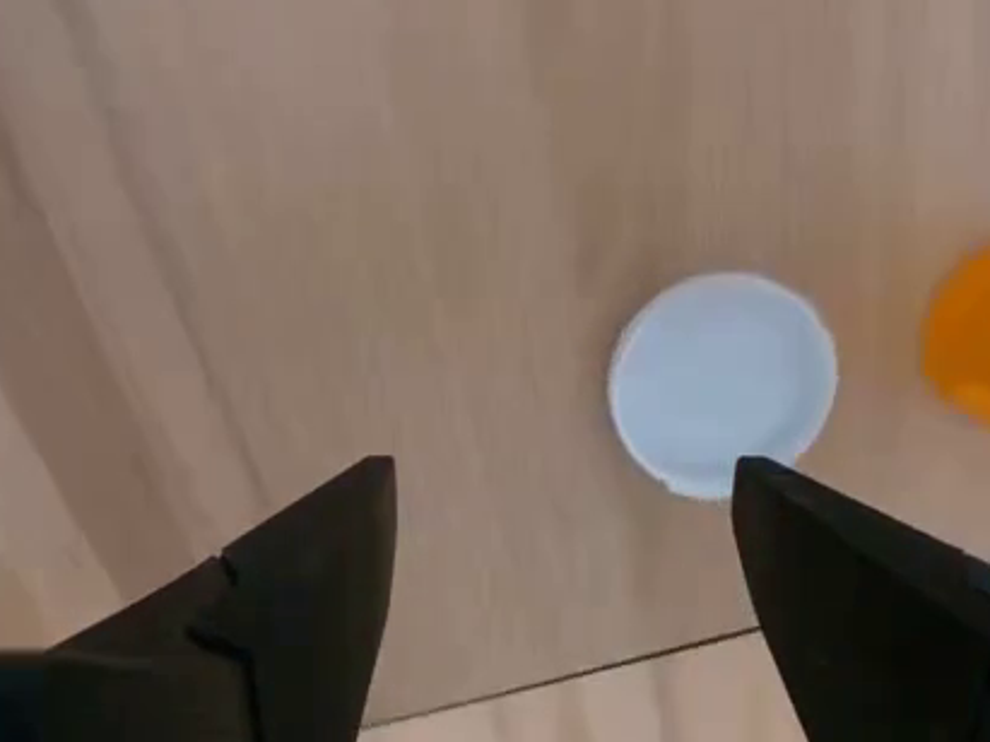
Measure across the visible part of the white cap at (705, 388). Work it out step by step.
True span ≈ 4.8 cm
Edge pixels: (619, 435), (825, 325)
Span in pixels = sqrt((825 - 619)^2 + (435 - 325)^2) = 234 px
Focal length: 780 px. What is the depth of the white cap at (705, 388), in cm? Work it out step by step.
Depth = focal length * true span / span in pixels = 780 * 4.8 / 234 = 16.0 cm
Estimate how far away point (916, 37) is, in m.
0.15
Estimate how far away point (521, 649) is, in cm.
17.8
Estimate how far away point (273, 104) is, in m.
0.16
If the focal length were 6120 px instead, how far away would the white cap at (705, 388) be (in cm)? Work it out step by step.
Depth = focal length * true span / span in pixels = 6120 * 4.8 / 234 = 125.5 cm
